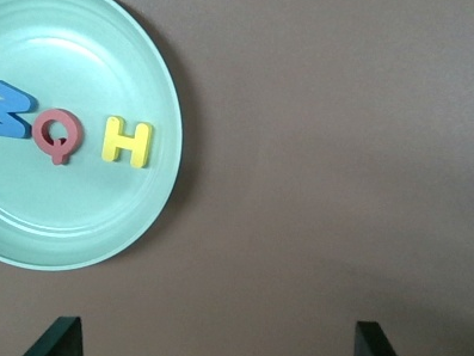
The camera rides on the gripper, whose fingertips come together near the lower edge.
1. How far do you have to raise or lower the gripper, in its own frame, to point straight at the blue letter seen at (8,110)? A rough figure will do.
The up/down move of the end effector in its own frame that lines it up with the blue letter seen at (8,110) is 9 centimetres up.
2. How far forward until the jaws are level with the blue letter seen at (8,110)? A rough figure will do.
The forward distance from the fingertips along the gripper's pointing direction to the blue letter seen at (8,110) is 16 centimetres.
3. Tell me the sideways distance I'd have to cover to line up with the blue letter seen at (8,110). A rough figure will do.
The horizontal offset in the image from the tool tip to the blue letter seen at (8,110) is 16 centimetres left.
